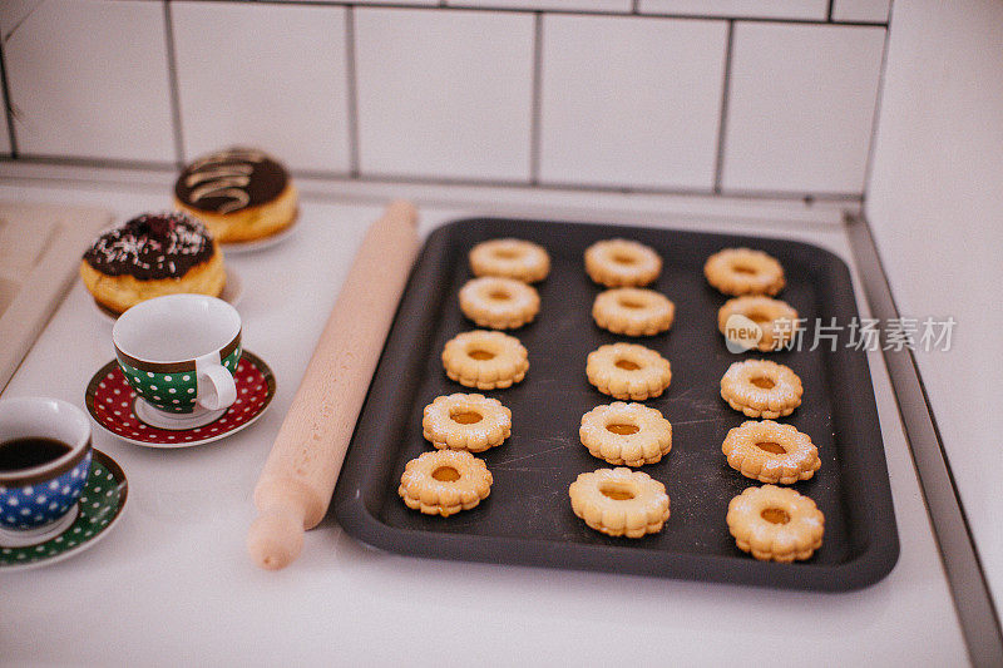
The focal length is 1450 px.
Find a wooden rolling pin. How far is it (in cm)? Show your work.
Position in the image: (332, 392)
Edges: (265, 565), (408, 202)
Size in the image = √((408 − 265)² + (565 − 202)²) = 390 px
Actual size ≈ 24.9 cm
Depth = focal length × actual size / size in the image = 1450 × 24.9 / 390 = 92.6 cm
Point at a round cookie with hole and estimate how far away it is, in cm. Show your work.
Position in the image: (465, 422)
Edges: (421, 421), (510, 422)
Size in the image = √((510 − 421)² + (422 − 421)²) = 89 px
Actual size ≈ 5.7 cm
Depth = focal length × actual size / size in the image = 1450 × 5.7 / 89 = 92.9 cm
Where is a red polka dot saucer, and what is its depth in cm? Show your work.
Position in the image: (139, 431)
Edges: (89, 411), (270, 401)
Size in the image = √((270 − 89)² + (411 − 401)²) = 181 px
Actual size ≈ 11.7 cm
Depth = focal length × actual size / size in the image = 1450 × 11.7 / 181 = 93.7 cm
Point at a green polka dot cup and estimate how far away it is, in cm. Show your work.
Position in the image: (179, 352)
Edges: (114, 326), (235, 372)
Size in the image = √((235 − 114)² + (372 − 326)²) = 129 px
Actual size ≈ 8.3 cm
Depth = focal length × actual size / size in the image = 1450 × 8.3 / 129 = 93.3 cm
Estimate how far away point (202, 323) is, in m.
0.95
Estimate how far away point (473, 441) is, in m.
0.92
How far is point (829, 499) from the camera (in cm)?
89.4
